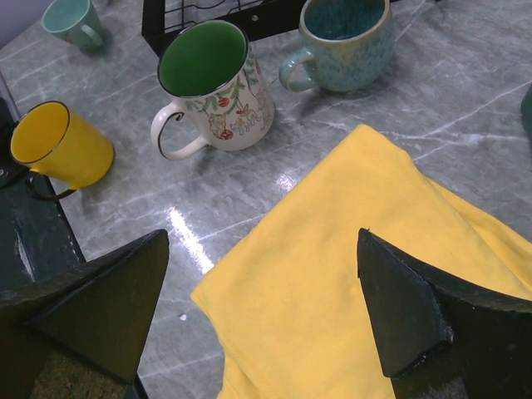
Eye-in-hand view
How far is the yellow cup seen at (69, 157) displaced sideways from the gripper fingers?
left 0.242m
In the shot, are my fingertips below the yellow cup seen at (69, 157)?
yes
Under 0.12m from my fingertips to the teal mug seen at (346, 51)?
no
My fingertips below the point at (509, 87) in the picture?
yes
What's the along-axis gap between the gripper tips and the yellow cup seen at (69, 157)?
0.205m
